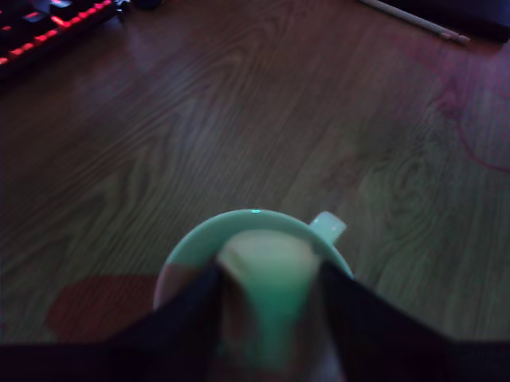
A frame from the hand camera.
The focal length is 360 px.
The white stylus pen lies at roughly 0.407 metres from the camera.
